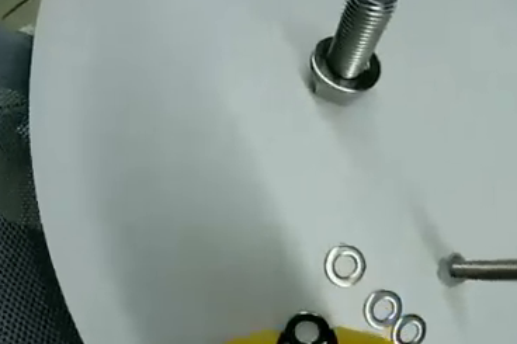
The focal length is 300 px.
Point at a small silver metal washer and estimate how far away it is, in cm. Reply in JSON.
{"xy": [343, 253], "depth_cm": 13.7}
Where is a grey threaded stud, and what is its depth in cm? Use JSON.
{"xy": [346, 68], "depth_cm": 13.0}
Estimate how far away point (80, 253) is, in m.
0.123
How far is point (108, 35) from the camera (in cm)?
14.8
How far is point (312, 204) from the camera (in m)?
0.140
